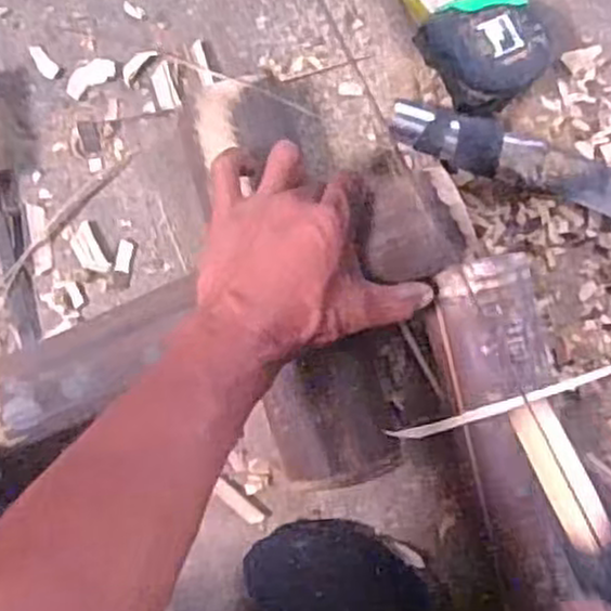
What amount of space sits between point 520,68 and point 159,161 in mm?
267

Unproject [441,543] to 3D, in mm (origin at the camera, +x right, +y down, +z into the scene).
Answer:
(93, 163, 578)

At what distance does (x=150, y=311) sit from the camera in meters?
0.532

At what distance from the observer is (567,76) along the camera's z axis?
23.47 inches

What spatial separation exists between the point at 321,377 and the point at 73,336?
16.5cm

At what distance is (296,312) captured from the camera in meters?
0.458

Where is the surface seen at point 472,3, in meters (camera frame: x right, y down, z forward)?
(0.117, -0.214, 0.564)

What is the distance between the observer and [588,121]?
1.955 ft

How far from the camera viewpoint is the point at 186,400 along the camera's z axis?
0.394m

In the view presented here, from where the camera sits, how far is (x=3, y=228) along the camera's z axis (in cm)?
59.7

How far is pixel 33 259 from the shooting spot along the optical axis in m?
0.595

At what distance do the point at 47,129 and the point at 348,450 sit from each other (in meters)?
0.326

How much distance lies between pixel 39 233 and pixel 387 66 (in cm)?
28.7

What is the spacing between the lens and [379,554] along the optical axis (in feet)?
1.901

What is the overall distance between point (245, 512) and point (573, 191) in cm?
32.8

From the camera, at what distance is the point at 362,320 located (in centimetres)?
48.6

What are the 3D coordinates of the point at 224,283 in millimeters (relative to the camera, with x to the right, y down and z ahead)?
(-48, -14, 472)
